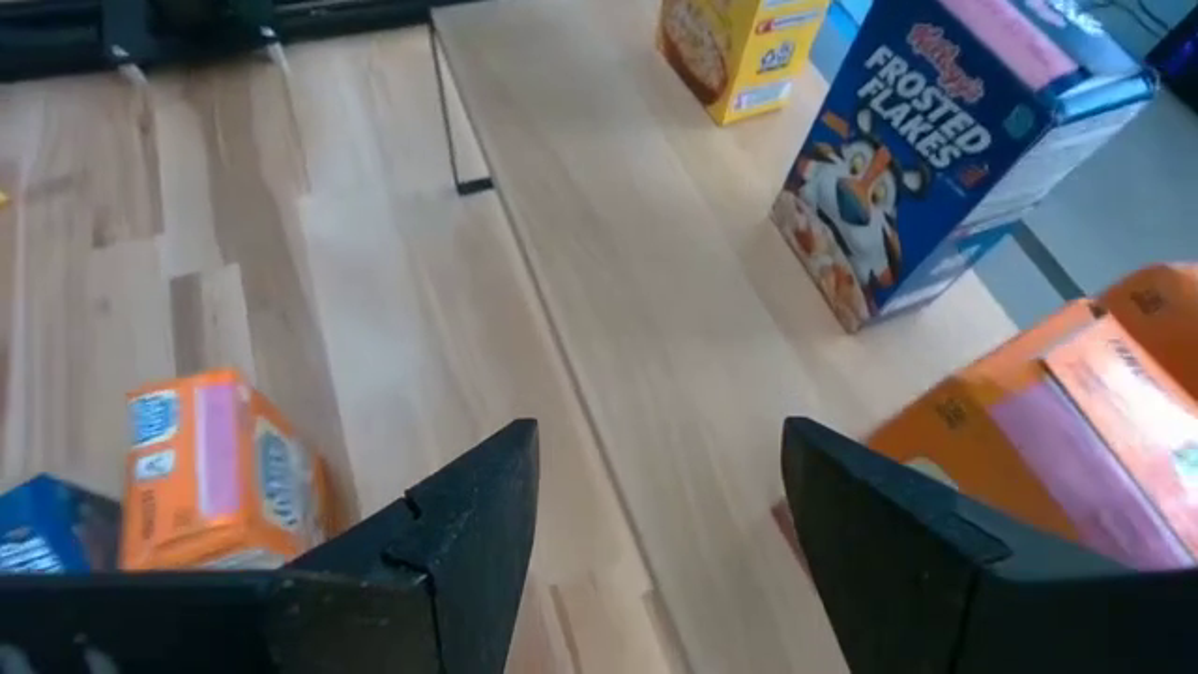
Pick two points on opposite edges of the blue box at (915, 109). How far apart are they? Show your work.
Physical size ≈ 8.2 cm
Edge pixels: (854, 42), (1017, 220)
Apparent size = √((1017 - 854)² + (220 - 42)²) = 241 px
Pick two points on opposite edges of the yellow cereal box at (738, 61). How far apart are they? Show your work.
Physical size ≈ 7.4 cm
Edge pixels: (667, 61), (805, 61)
Apparent size = 805 - 667 = 138 px
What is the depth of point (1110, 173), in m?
1.831
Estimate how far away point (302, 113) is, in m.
0.486
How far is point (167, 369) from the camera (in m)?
0.373
